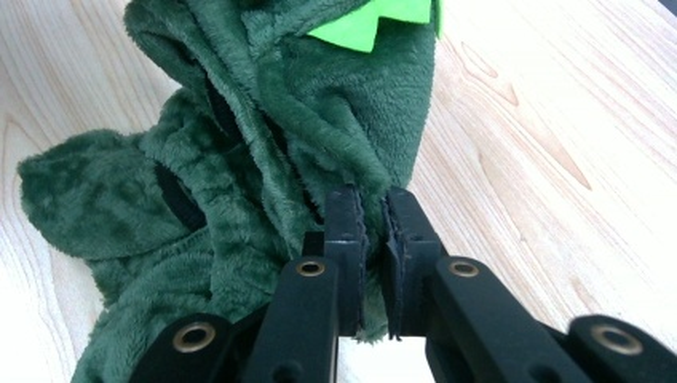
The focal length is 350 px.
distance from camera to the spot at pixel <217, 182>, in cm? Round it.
I'd say 15 cm.
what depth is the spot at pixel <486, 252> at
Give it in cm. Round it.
That's 20 cm.
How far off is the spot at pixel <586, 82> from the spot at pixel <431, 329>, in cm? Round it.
I'd say 27 cm.
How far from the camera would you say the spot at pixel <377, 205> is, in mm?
Close to 94 mm.
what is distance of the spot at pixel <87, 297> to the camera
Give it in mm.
About 166 mm from the camera.
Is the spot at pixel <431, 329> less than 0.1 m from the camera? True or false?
true
